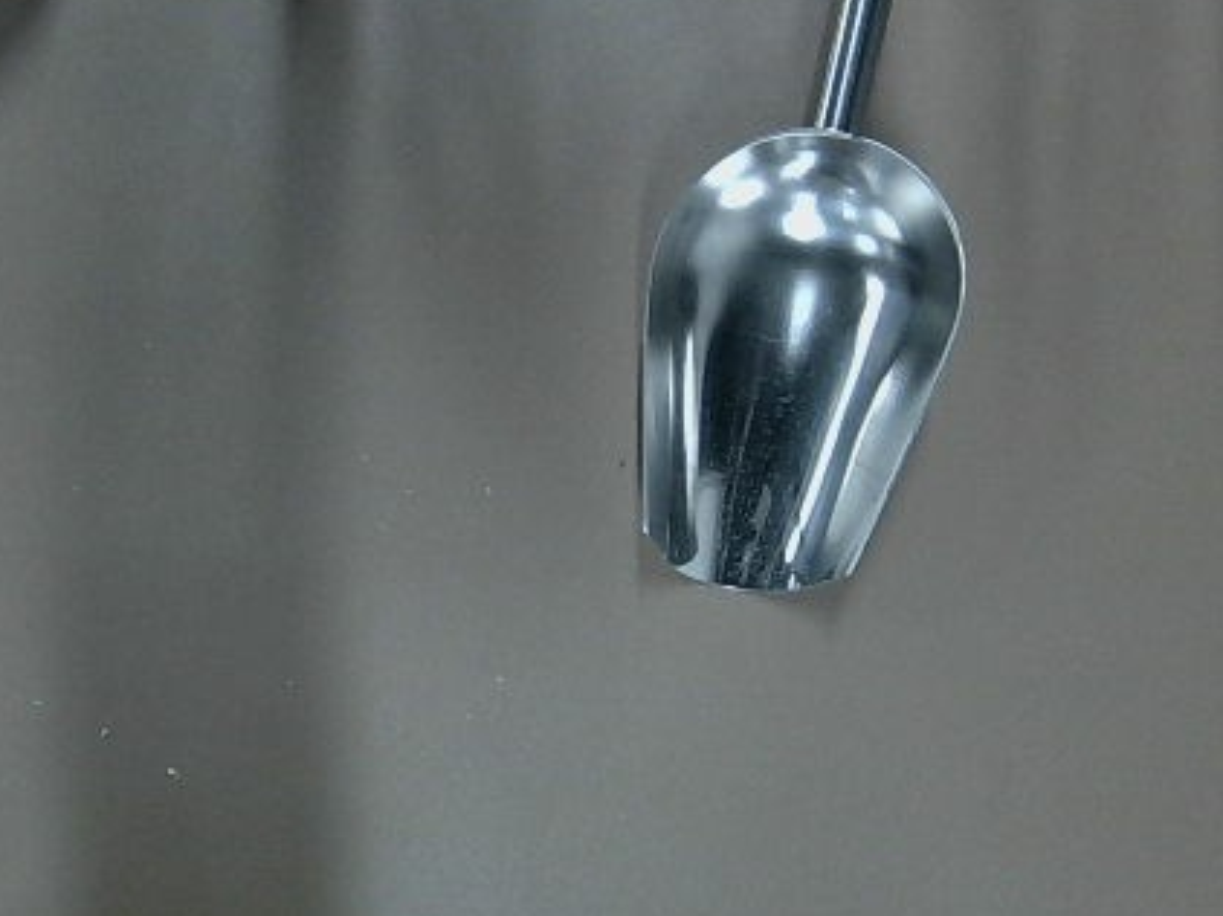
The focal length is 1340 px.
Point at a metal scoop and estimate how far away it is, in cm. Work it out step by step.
Pixel: (810, 271)
Edges: (706, 177), (957, 240)
Span in the image = √((957 - 706)² + (240 - 177)²) = 259 px
Physical span ≈ 7.9 cm
Distance from the camera = focal length · physical span / span in the image = 1340 · 7.9 / 259 = 40.9 cm
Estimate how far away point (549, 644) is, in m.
0.451
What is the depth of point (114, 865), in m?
0.449
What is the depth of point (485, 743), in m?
0.450
